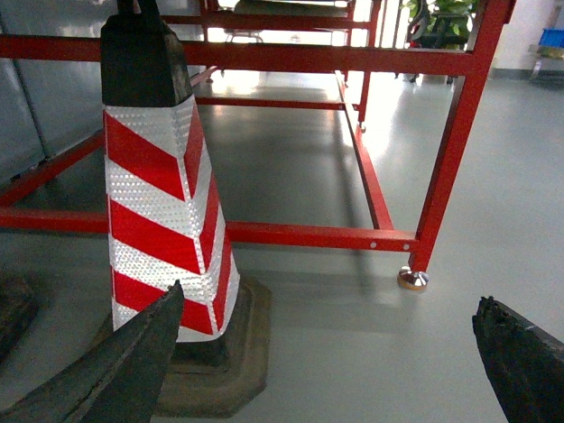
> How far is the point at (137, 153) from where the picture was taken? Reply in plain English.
The point at (137, 153) lies at roughly 520 mm from the camera.
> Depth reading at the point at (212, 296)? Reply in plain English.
The distance from the camera to the point at (212, 296) is 631 mm.
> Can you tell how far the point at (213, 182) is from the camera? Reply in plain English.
Along the camera's viewing axis, the point at (213, 182) is 666 mm out.
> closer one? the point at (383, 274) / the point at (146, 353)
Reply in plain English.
Measured from the camera, the closer of the point at (383, 274) and the point at (146, 353) is the point at (146, 353).
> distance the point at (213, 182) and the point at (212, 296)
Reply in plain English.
A string stretched from the point at (213, 182) to the point at (212, 296) would measure 205 mm.
